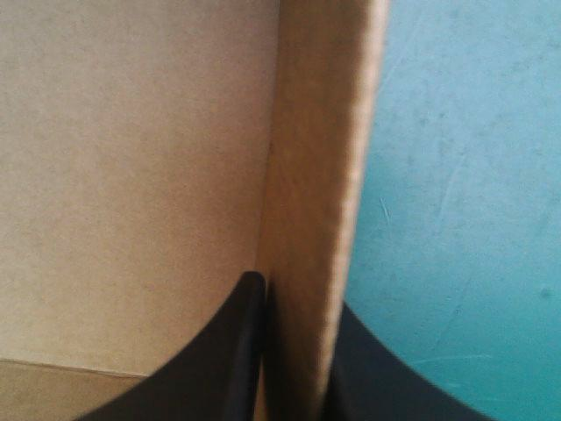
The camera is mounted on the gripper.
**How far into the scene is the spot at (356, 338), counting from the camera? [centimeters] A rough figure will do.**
9 cm

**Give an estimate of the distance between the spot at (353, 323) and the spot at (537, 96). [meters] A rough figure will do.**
0.13 m

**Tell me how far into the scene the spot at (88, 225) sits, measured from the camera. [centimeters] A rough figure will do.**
18 cm

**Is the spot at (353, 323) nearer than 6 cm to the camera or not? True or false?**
False

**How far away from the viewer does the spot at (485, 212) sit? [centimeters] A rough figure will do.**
18 cm

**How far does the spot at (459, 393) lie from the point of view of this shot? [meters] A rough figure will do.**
0.20 m

